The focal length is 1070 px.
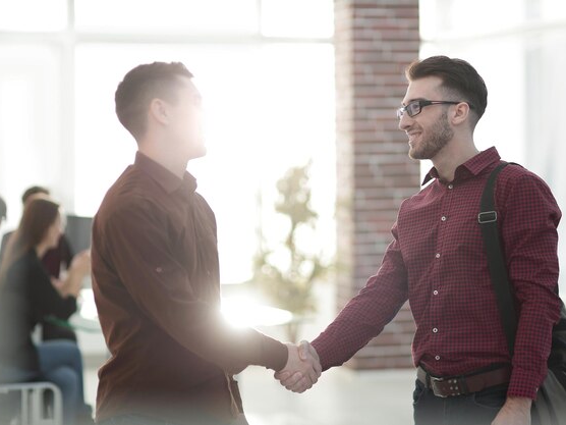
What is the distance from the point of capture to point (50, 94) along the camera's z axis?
8642mm

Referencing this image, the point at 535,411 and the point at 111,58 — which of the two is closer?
the point at 535,411

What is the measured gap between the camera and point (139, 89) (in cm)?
259

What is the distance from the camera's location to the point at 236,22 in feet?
29.4

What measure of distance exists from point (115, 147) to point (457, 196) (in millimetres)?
6254

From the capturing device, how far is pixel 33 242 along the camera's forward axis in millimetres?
5080

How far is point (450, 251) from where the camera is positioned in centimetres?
273

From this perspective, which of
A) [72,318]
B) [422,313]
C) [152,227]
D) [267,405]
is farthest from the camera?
[267,405]

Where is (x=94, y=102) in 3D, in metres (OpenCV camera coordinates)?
(-1.54, -0.90, 8.73)

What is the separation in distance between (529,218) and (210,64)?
6.66m

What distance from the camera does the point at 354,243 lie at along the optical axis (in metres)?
7.73

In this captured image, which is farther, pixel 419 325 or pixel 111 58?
pixel 111 58

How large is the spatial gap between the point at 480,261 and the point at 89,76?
6481 millimetres

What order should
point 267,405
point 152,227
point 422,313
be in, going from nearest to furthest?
point 152,227 → point 422,313 → point 267,405

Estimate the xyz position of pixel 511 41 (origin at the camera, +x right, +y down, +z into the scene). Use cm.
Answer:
(169, -127, 793)

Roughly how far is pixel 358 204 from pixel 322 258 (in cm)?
54

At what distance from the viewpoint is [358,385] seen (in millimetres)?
7501

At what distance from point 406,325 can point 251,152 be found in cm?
218

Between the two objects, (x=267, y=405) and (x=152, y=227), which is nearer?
(x=152, y=227)

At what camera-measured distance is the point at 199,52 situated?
9019 millimetres

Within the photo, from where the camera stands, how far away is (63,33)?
8.63 m

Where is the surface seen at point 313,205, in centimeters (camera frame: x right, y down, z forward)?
(23, -5, 814)

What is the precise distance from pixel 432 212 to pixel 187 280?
29.6 inches
